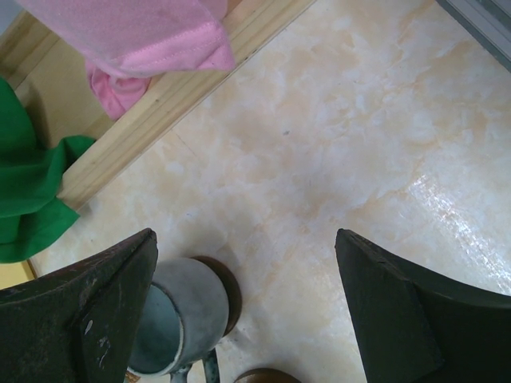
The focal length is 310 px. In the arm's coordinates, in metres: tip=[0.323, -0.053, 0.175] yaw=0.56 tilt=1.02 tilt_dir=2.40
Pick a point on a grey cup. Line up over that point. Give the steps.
Grey cup: pixel (184, 310)
Going straight down, the gripper lands at: (316, 230)
Offset right in the image ≈ -0.086 m
Offset up in the image ≈ -0.063 m
Image right, in the arm's axes = (cos(yaw), sin(yaw)) = (cos(0.56), sin(0.56)) = (0.847, 0.531)
Image up, in the arm's axes = (-sin(yaw), cos(yaw)) = (-0.531, 0.847)
Move = offset right · image right + offset up · image up = -0.086 · (0.847, 0.531) + (-0.063) · (-0.531, 0.847) = (-0.039, -0.099) m
Goal = tip + move = (0.323, -0.053) + (-0.039, -0.099) = (0.284, -0.152) m
Distance to move = √((-0.039)² + (-0.099)²) = 0.106 m
Lined up before moving (within 0.02 m)? 0.106 ≥ 0.02, so no
